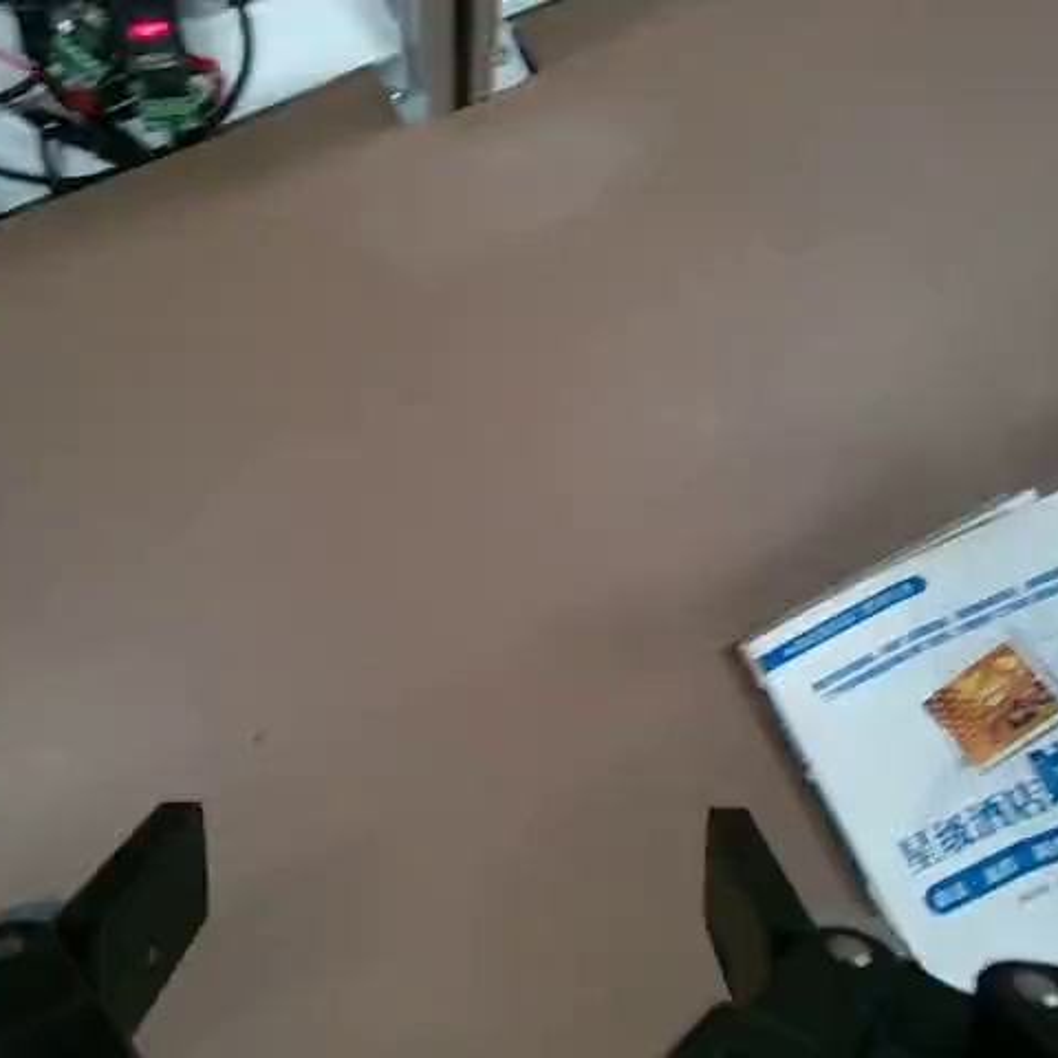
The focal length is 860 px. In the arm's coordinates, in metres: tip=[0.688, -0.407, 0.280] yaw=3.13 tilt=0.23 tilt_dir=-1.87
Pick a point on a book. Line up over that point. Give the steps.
Book: pixel (988, 752)
Going straight down, the gripper lands at: (463, 690)
Error right in the image ~ 0.260 m
Error up in the image ~ -0.030 m
Image right, in the arm's axes = (cos(yaw), sin(yaw)) = (cos(3.13), sin(3.13)) = (-1.000, 0.012)
Image up, in the arm's axes = (-sin(yaw), cos(yaw)) = (-0.012, -1.000)
Move = error right * image right + error up * image up = 0.260 * (-1.000, 0.012) + (-0.030) * (-0.012, -1.000) = (-0.260, 0.033) m
New position = tip + move = (0.688, -0.407) + (-0.260, 0.033) = (0.428, -0.374) m
Length of the move = sqrt((-0.260)**2 + 0.033**2) = 0.262 m
Lined up already (within 0.02 m)? 0.262 >= 0.02, so no
